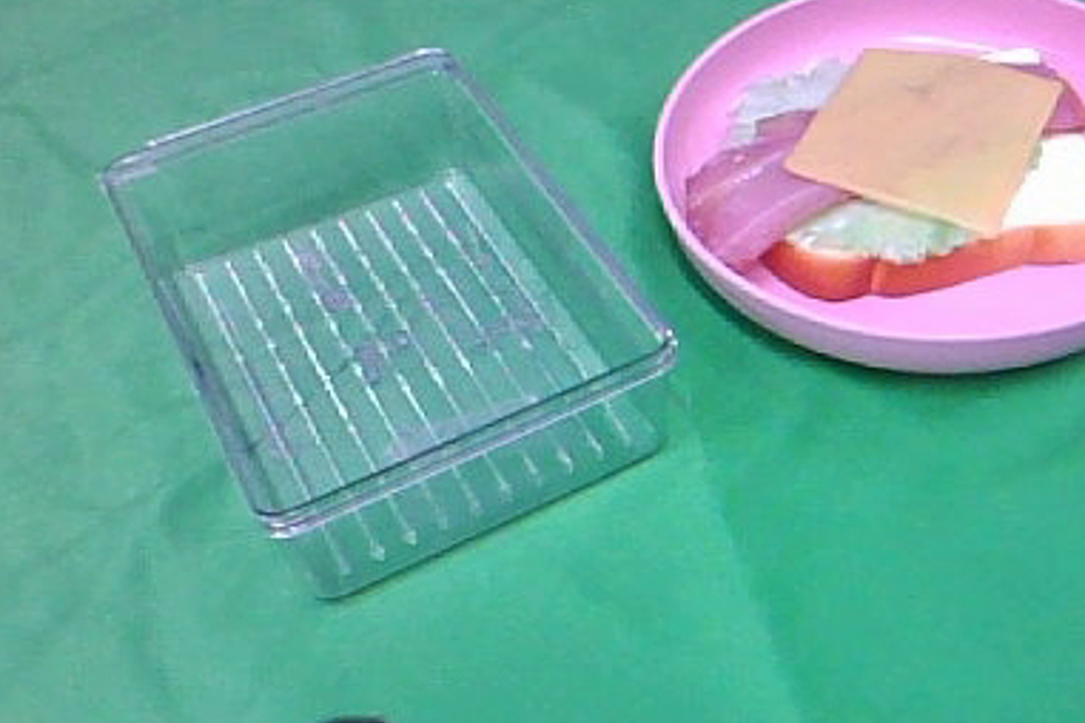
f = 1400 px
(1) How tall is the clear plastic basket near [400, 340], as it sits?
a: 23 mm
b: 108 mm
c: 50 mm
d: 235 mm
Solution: c
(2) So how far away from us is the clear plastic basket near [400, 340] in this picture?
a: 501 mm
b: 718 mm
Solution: a
